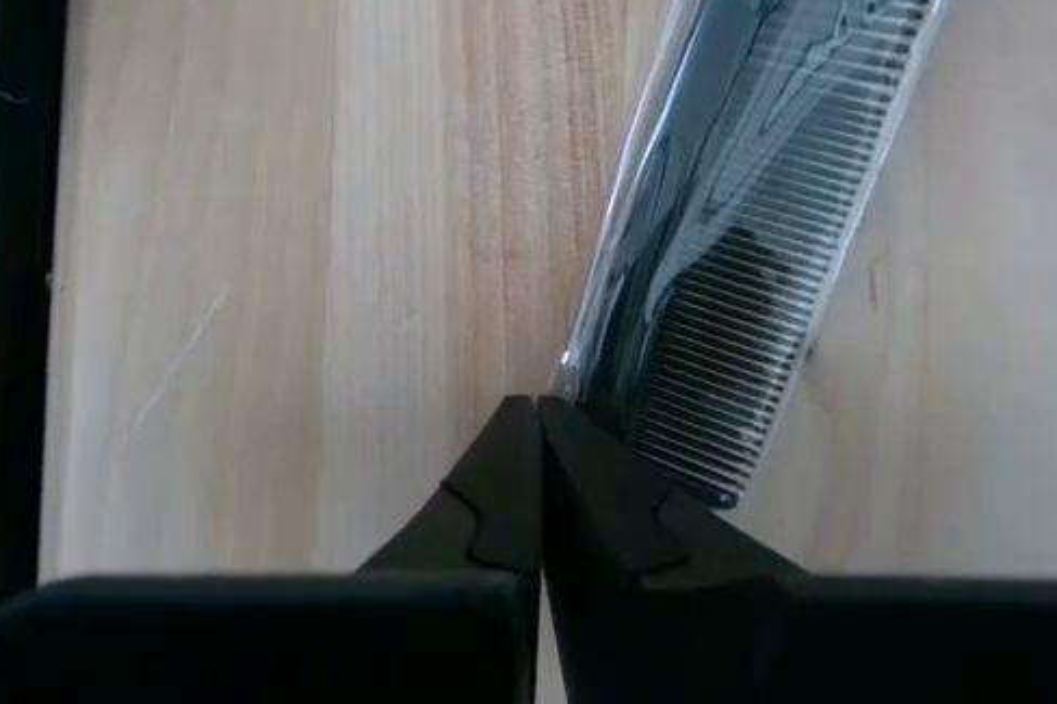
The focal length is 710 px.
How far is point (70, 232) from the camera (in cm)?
11.0
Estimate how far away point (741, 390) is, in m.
0.099
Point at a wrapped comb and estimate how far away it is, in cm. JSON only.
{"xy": [770, 206], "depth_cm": 9.7}
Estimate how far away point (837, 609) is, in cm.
3.5
